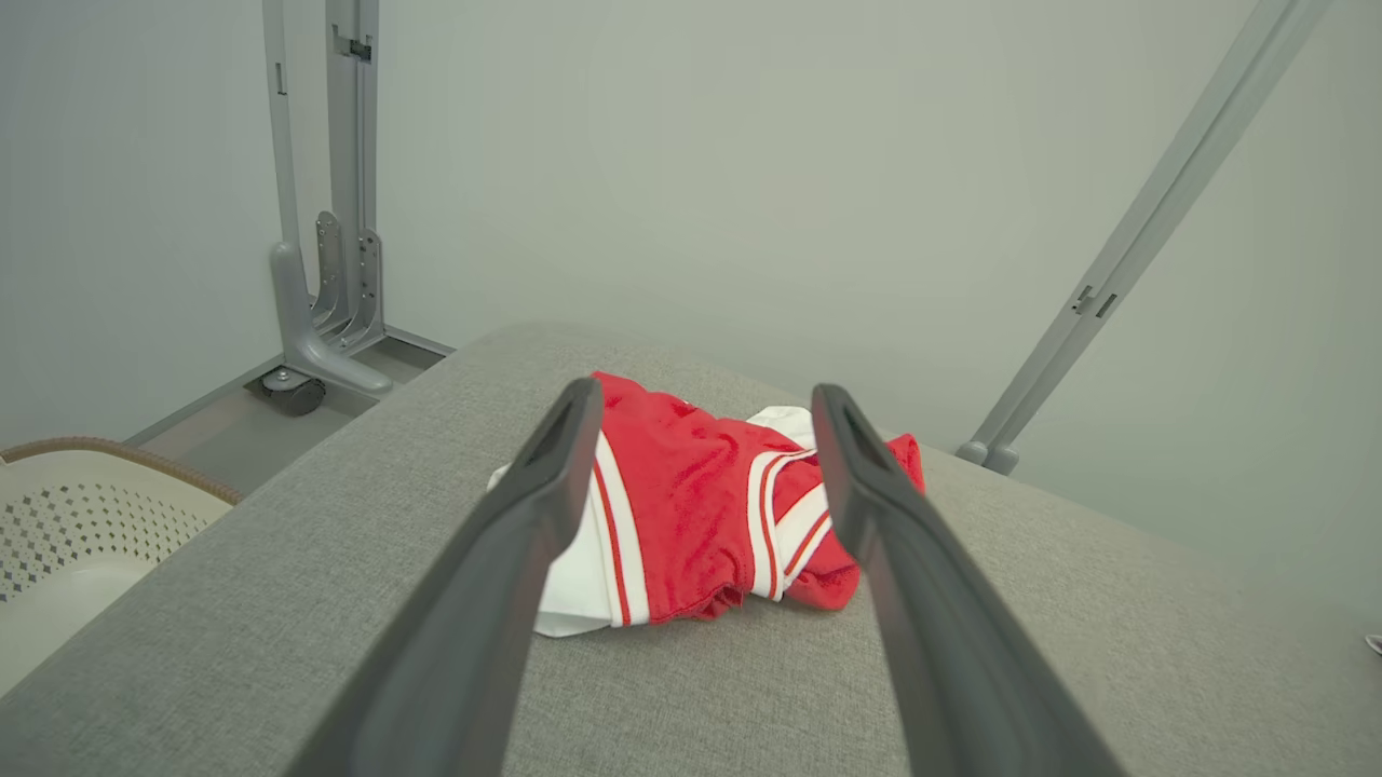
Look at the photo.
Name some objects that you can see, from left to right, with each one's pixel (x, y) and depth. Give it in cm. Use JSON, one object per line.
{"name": "gray metal partition stand", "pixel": [319, 340], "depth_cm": 73.6}
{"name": "red and white garment", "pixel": [689, 512], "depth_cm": 26.1}
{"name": "gray metal partition stand", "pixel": [1198, 138], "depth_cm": 54.5}

